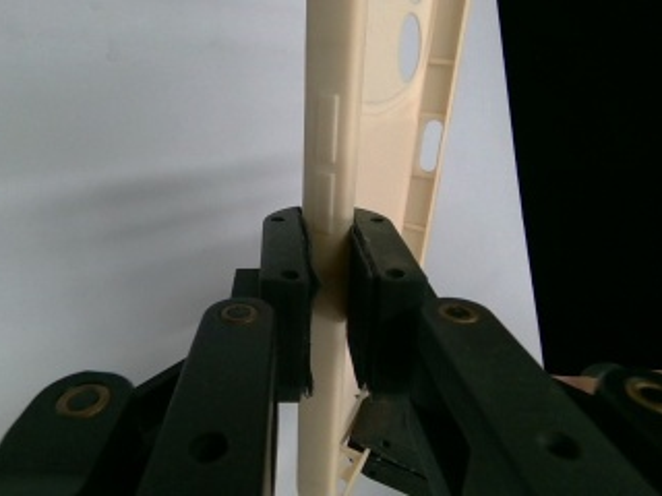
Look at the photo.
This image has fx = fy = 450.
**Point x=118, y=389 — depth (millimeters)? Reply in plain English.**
The estimated depth of point x=118, y=389 from the camera is 59 millimeters.

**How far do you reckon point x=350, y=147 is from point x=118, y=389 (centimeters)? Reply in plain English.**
Point x=350, y=147 and point x=118, y=389 sit about 6.2 centimeters from each other.

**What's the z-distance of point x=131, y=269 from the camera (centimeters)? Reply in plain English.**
From the viewpoint of this photo, point x=131, y=269 is 19.3 centimeters away.

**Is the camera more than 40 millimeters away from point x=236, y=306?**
yep

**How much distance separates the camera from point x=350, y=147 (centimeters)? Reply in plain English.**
From where the picture was taken, point x=350, y=147 is about 9.4 centimeters away.

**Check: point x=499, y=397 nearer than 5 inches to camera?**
yep

